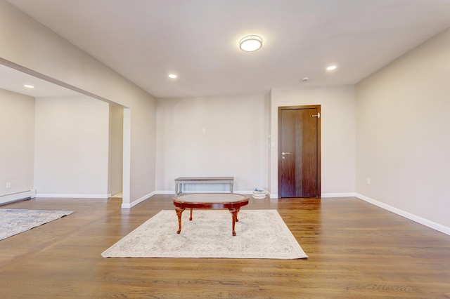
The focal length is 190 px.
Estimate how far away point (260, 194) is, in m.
4.316
